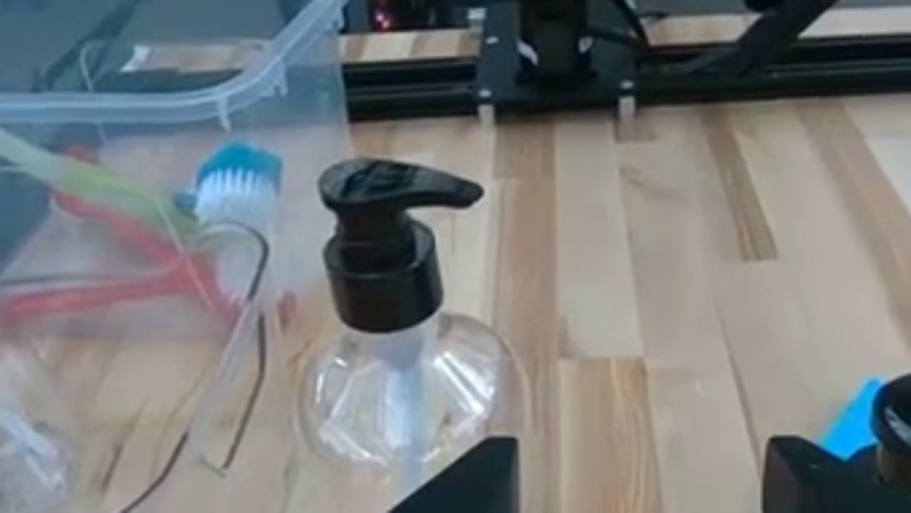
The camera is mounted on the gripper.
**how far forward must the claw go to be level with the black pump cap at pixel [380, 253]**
13.1cm

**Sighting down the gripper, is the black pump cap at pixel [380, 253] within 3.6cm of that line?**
no

